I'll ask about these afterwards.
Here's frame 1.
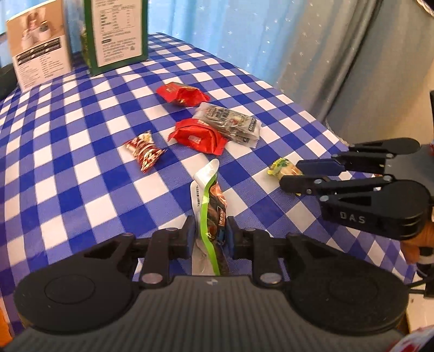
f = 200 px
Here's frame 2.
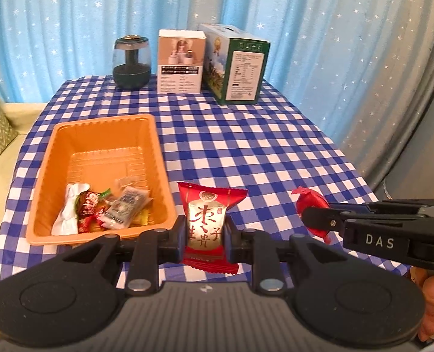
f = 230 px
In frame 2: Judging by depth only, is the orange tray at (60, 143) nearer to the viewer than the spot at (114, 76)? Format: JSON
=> {"value": true}
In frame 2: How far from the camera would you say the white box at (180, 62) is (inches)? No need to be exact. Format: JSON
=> {"value_in": 23}
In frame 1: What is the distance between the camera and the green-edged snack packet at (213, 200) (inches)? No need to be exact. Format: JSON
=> {"value_in": 6}
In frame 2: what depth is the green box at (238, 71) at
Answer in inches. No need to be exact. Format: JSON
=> {"value_in": 22}
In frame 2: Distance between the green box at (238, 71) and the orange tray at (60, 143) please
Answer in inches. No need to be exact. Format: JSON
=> {"value_in": 19}
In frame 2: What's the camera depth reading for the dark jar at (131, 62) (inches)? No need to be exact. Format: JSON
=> {"value_in": 24}
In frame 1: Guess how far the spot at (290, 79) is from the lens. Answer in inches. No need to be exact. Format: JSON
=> {"value_in": 39}
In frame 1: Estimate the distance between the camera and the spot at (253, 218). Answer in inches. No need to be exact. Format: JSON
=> {"value_in": 7}
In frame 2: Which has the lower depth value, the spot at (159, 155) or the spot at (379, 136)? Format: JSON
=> {"value": "spot at (159, 155)"}
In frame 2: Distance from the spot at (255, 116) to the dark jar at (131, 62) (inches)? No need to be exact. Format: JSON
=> {"value_in": 16}
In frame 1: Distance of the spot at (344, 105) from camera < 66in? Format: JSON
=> {"value": true}
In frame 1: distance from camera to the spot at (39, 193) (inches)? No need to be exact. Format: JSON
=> {"value_in": 6}
